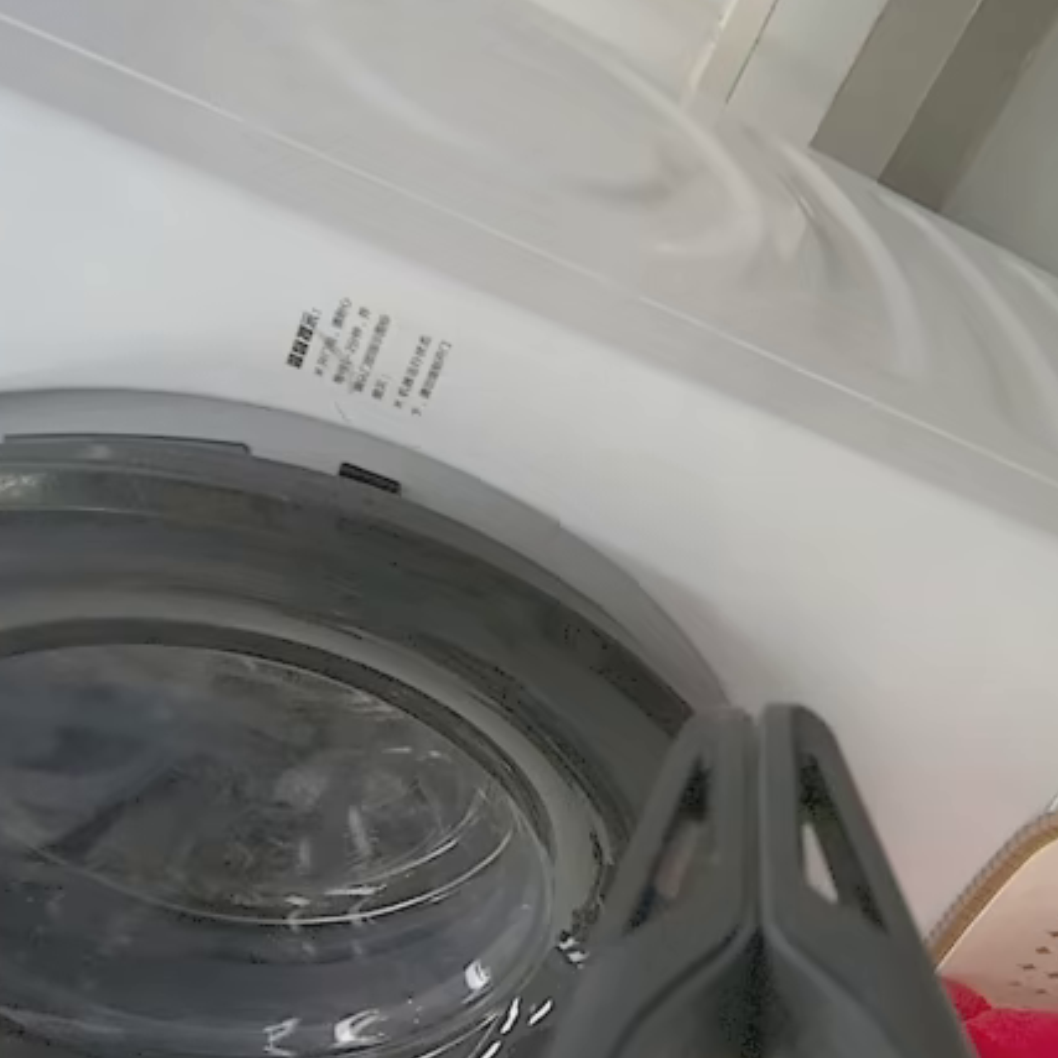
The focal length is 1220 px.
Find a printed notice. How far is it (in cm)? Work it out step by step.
Pixel: (360, 353)
Endpoints: (297, 322), (440, 383)
Size in the image = sqrt((440 - 297)**2 + (383 - 322)**2) = 155 px
Real size ~ 4.9 cm
Depth = focal length * real size / size in the image = 1220 * 4.9 / 155 = 38.6 cm
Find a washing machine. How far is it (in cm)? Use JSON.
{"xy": [53, 419], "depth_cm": 40.1}
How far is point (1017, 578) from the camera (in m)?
0.474
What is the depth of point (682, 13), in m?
1.260
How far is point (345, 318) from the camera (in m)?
0.394
